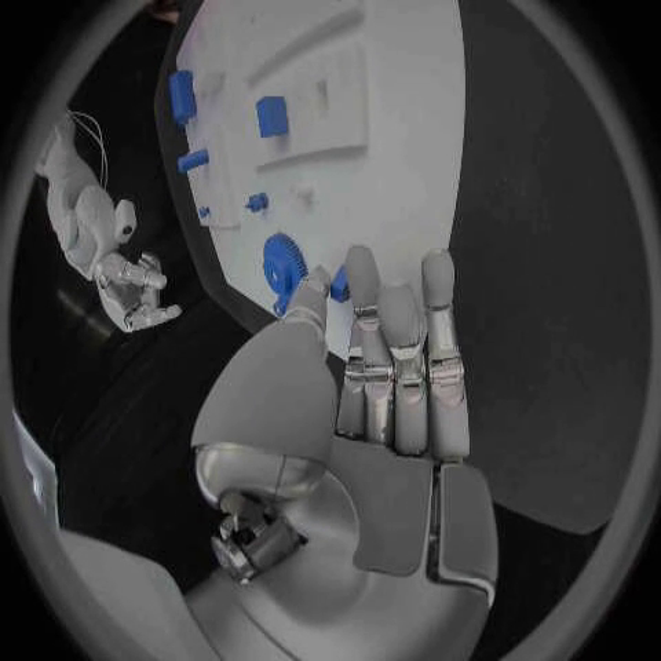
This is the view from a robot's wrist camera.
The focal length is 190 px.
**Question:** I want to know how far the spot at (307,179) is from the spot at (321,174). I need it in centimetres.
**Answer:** ~1.4cm

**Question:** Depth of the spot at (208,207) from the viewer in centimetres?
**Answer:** Roughly 21.4cm.

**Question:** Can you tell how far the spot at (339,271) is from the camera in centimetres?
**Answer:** 13.4cm, roughly.

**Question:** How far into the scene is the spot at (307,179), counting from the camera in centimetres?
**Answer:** It's about 12.5cm away.

